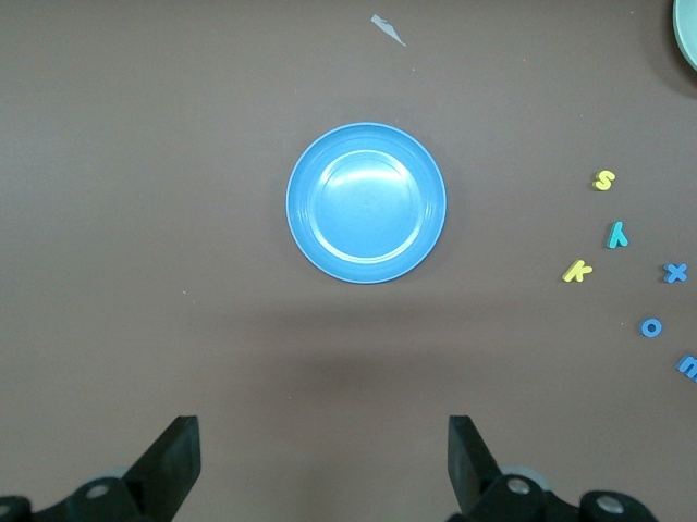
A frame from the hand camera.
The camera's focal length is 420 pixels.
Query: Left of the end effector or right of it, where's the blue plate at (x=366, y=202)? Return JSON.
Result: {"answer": "right"}
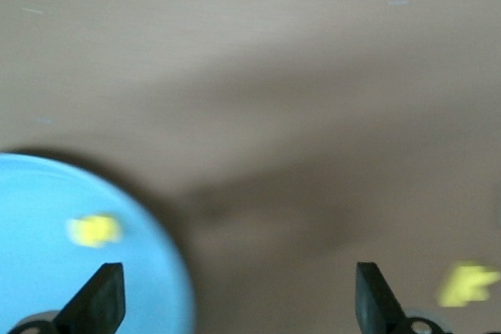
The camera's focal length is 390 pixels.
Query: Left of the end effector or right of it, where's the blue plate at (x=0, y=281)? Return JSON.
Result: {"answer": "left"}
